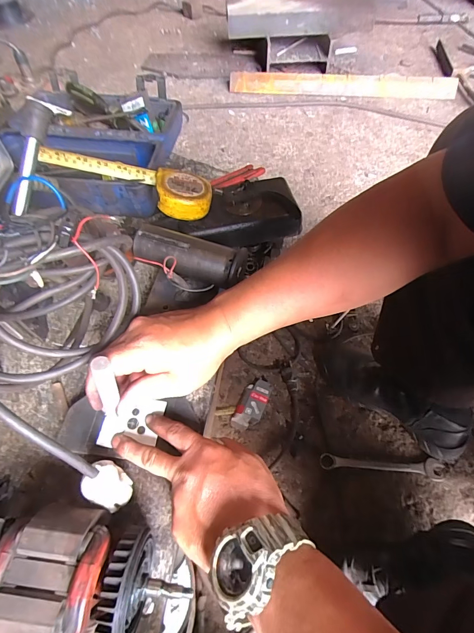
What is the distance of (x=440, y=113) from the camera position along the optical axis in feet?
3.81

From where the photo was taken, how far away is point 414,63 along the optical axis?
133.7 cm

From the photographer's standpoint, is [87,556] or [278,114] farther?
[278,114]

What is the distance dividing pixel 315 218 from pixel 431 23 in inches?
52.94

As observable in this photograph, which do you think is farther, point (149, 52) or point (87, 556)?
point (149, 52)

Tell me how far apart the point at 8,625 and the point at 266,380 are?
0.54 m

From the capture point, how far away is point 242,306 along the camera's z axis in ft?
1.04

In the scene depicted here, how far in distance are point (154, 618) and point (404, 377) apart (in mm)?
472

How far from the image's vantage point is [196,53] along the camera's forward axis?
55.01 inches

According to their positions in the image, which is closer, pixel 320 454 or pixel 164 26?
pixel 320 454

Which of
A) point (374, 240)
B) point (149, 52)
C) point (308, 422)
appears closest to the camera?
point (374, 240)

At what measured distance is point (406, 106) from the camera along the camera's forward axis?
3.882 ft

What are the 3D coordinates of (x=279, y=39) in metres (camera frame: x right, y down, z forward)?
(0.158, -1.022, 1.257)

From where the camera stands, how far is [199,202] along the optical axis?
448 millimetres

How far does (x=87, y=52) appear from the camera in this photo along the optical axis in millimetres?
1447

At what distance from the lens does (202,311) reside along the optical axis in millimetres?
325

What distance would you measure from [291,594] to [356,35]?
1.83 m

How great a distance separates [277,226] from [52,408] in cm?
36.8

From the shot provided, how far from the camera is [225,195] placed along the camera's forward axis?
49.7cm

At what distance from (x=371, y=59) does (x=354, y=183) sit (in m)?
0.78

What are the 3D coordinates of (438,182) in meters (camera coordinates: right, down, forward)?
(0.167, -0.110, 0.281)

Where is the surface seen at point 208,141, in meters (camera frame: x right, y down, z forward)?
(-0.094, -0.582, 1.129)

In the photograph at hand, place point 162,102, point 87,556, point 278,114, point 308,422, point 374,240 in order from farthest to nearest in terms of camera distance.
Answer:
point 278,114 > point 308,422 > point 162,102 > point 374,240 > point 87,556
